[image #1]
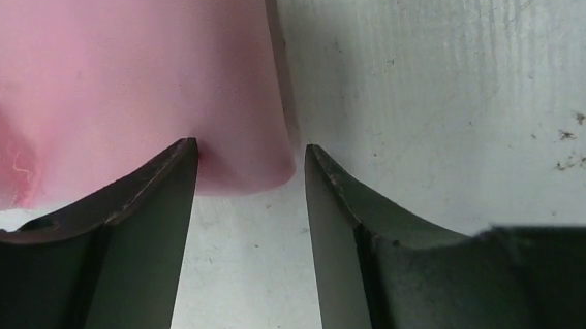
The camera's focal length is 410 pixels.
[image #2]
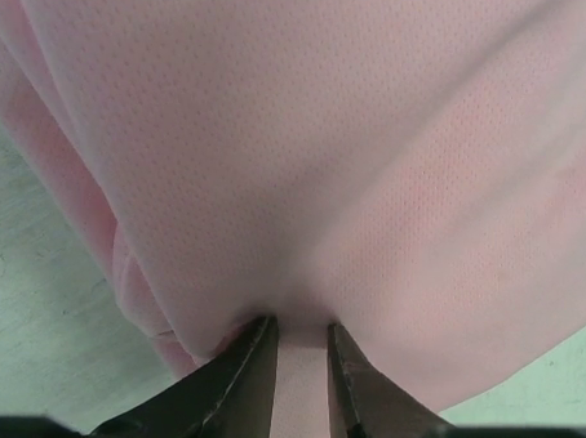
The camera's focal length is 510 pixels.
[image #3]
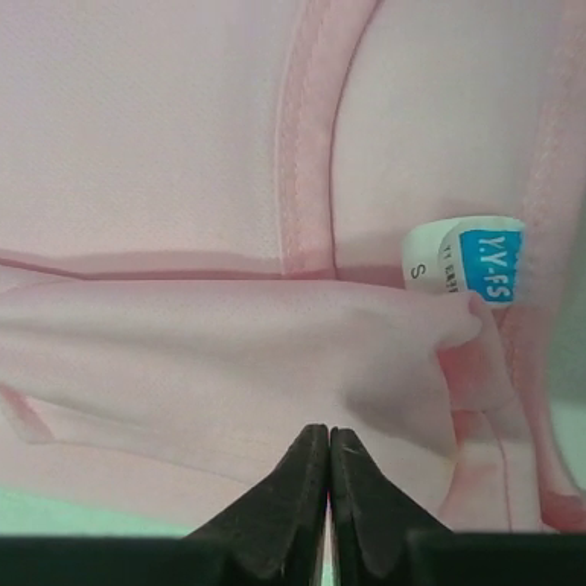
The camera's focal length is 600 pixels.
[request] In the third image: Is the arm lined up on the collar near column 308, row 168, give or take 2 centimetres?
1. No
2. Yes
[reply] 1
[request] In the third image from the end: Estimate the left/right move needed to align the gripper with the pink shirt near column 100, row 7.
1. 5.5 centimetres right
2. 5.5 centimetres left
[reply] 2
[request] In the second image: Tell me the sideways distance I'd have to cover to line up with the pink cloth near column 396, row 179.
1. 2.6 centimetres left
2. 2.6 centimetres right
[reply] 2
